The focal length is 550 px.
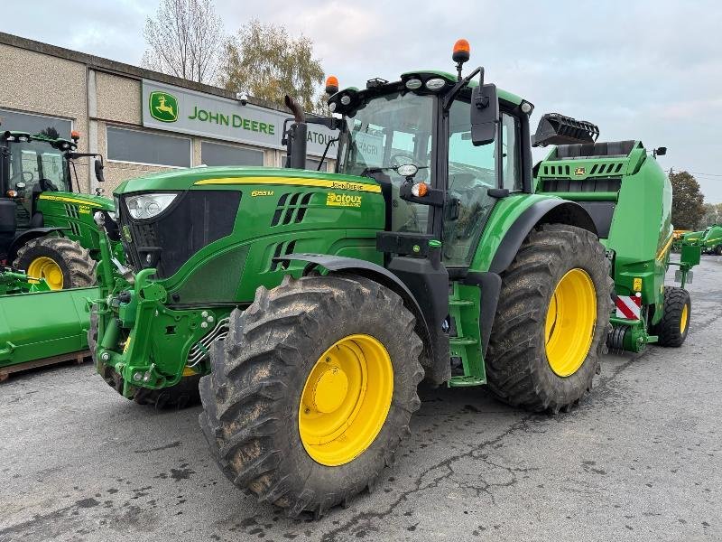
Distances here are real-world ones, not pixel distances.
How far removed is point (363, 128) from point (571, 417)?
2647 millimetres

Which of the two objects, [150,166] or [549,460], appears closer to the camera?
[549,460]

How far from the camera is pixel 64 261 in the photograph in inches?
277

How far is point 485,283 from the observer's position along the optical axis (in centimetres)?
372

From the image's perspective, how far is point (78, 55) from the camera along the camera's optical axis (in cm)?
1127

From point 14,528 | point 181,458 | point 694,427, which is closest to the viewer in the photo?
point 14,528

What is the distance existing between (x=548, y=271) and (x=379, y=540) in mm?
2210

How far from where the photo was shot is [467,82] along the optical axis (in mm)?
3461

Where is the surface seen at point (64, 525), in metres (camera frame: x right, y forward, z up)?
(-1.41, 2.63, -1.21)

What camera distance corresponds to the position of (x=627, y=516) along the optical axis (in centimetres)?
276

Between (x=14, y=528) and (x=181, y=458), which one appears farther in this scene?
(x=181, y=458)

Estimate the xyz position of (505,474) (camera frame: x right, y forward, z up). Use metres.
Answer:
(0.84, 3.19, -1.18)

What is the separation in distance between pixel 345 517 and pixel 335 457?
285mm

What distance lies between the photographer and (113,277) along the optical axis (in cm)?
345

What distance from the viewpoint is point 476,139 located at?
10.6 feet

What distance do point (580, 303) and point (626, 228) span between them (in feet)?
6.17

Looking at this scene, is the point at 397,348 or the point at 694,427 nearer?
the point at 397,348

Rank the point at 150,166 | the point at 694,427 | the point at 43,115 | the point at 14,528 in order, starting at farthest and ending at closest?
the point at 150,166 > the point at 43,115 > the point at 694,427 > the point at 14,528

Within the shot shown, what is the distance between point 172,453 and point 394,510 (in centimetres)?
146

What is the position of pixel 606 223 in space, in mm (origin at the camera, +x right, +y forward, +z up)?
(2756, 6180, 531)

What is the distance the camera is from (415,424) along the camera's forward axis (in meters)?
3.91

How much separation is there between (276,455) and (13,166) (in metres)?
7.33

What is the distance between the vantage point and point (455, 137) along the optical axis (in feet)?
12.3
